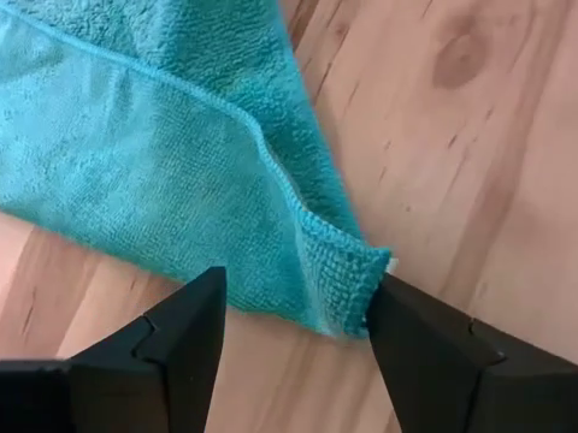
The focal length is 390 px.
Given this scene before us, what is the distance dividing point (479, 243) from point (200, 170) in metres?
0.109

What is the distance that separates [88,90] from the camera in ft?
0.603

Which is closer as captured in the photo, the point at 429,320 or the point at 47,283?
the point at 429,320

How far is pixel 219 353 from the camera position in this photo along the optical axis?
94 millimetres

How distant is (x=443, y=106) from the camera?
152mm

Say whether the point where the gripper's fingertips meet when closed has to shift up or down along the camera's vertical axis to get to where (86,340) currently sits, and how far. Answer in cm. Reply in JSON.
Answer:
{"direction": "down", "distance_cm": 3.4}

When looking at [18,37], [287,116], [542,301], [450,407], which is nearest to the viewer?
[450,407]

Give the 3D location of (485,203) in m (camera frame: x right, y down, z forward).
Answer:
(0.069, -0.004, 0.141)

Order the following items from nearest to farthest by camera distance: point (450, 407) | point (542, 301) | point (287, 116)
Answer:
point (450, 407) → point (542, 301) → point (287, 116)

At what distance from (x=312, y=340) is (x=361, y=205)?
0.054 metres

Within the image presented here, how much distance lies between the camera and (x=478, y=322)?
0.074 meters

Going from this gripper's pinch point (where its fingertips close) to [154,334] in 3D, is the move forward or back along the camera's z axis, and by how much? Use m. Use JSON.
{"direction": "back", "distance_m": 0.045}

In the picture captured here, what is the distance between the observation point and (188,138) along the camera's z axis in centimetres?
16.4

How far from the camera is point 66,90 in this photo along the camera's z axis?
187 mm

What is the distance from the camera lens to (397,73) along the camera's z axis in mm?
159

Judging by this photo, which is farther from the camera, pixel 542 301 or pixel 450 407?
pixel 542 301

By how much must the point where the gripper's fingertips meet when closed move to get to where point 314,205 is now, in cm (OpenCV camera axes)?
(0.6, -2.4, 4.0)

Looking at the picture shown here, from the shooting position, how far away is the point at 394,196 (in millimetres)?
148

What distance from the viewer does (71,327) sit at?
0.165m

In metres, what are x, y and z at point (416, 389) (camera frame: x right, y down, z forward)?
(0.025, 0.034, 0.077)

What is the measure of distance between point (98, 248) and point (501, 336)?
15.6 cm

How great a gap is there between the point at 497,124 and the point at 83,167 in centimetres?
17.3

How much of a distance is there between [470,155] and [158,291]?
133 millimetres

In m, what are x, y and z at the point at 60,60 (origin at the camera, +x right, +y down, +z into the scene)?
(-0.117, -0.080, 0.192)

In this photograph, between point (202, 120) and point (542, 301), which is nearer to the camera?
point (542, 301)

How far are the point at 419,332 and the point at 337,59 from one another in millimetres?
127

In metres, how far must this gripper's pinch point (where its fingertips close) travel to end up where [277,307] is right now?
0.036
